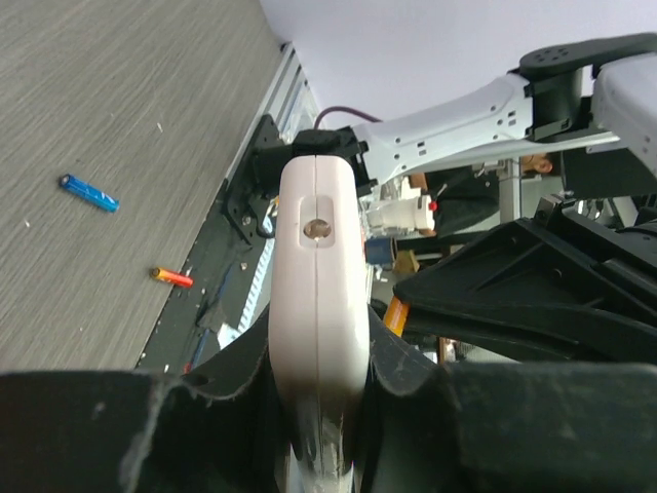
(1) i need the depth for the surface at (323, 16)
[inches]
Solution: 25.5
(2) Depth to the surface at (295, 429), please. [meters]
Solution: 0.077
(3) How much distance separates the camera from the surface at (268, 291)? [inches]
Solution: 20.9
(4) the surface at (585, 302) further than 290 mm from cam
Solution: nope
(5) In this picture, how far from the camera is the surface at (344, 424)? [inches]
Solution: 2.9
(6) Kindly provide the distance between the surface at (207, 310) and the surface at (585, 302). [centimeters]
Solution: 32.6
